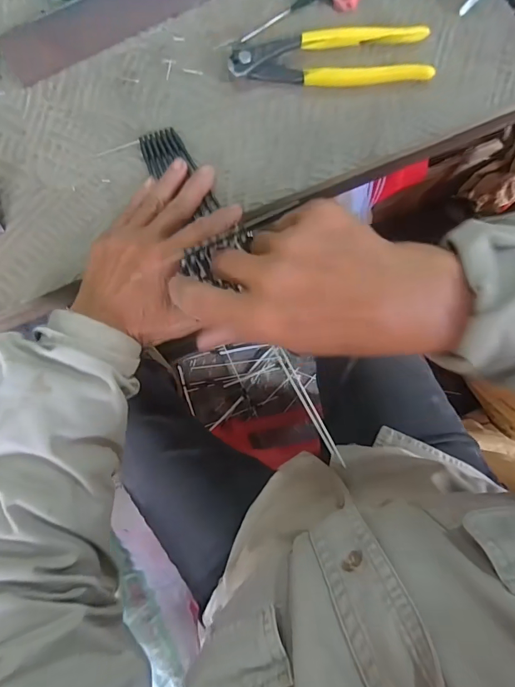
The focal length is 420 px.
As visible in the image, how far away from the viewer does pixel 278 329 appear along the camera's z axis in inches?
7.73

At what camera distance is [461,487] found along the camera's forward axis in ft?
1.216

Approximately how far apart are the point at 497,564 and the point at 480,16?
1.403ft

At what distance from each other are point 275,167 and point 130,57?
6.28 inches

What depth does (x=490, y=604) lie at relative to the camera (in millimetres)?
175

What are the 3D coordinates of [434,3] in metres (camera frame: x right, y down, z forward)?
(0.153, -0.293, 0.363)

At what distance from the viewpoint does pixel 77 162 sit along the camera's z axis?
0.339 m

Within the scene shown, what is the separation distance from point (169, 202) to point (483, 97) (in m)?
0.276

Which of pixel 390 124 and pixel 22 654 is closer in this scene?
pixel 22 654

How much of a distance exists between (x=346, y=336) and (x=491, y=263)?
74 mm

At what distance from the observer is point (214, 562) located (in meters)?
0.455

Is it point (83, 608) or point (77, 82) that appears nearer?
point (83, 608)

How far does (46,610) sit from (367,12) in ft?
1.621

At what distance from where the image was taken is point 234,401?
1093mm

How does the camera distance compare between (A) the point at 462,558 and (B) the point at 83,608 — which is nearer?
(A) the point at 462,558

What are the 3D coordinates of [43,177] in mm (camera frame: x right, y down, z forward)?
(-175, -135, 336)

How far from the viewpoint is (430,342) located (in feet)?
0.658

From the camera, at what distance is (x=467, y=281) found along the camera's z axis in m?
0.198

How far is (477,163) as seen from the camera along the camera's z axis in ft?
3.513

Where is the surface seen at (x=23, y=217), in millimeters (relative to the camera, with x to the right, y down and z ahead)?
(-187, -100, 329)

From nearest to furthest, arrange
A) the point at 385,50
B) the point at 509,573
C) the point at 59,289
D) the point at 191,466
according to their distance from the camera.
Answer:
the point at 509,573 → the point at 59,289 → the point at 385,50 → the point at 191,466

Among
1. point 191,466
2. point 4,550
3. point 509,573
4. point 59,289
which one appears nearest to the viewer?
point 509,573
